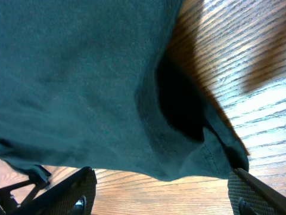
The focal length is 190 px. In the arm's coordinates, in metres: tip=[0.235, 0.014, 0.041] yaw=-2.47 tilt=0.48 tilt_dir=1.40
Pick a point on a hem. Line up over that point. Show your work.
Hem: pixel (95, 161)
Where the gripper would land: (189, 109)
Offset right in the image ≈ -0.110 m
Offset up in the image ≈ -0.125 m
Image right, in the arm's axes = (cos(yaw), sin(yaw)) = (cos(-2.47), sin(-2.47)) = (-0.783, -0.622)
Image up, in the arm's axes = (-sin(yaw), cos(yaw)) = (0.622, -0.783)
Move = offset right × image right + offset up × image up = -0.110 × (-0.783, -0.622) + (-0.125) × (0.622, -0.783) = (0.008, 0.166) m
Target = tip + move = (0.235, 0.014) + (0.008, 0.166) = (0.243, 0.180) m
Length of the move = √(0.008² + 0.166²) = 0.166 m
Already lined up (within 0.02 m)? 0.166 ≥ 0.02, so no
